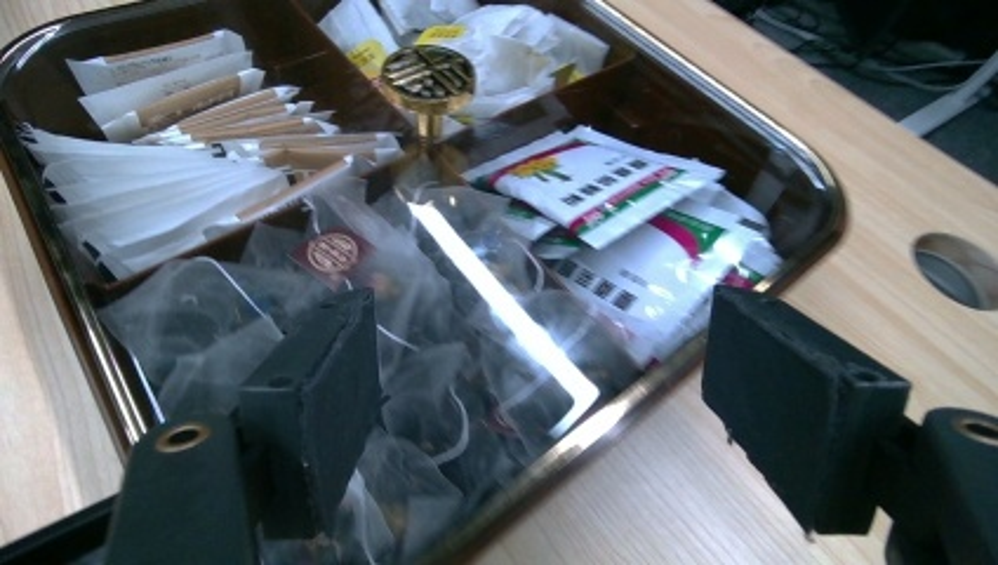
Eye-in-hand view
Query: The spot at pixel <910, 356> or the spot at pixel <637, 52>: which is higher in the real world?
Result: It's the spot at pixel <637, 52>.
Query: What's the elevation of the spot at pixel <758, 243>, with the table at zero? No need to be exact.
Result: Its height is 0.06 metres.
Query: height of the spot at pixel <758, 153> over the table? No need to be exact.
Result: It's 0.05 metres up.
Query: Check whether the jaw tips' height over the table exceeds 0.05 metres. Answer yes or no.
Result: Yes
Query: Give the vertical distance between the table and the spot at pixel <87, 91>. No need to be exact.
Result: It's 0.04 metres up.
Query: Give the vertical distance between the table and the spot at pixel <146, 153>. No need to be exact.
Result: Its height is 0.05 metres.
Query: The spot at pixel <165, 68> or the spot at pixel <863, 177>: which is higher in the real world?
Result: The spot at pixel <165, 68> is higher.
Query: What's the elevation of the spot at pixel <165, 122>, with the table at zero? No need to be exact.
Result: It's 0.04 metres up.
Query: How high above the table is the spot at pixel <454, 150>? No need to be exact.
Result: It's 0.05 metres up.
